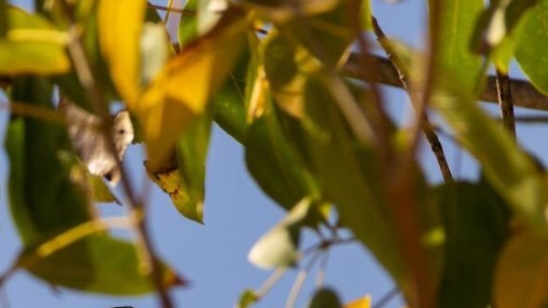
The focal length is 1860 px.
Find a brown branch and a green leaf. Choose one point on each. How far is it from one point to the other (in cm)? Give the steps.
Brown branch: at (157, 266), depth ≈ 81.0 cm
Green leaf: at (352, 179), depth ≈ 87.2 cm
Difference across the image ≈ 9.8 cm
Depth difference = 87.2 - 81.0 = 6.2 cm
Straight-line distance = √(difference across the image² + depth difference²) = √(9.8² + 6.2²) = 11.6 cm
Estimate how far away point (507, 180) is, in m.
0.832
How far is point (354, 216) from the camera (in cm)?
86.1
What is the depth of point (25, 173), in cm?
93.1
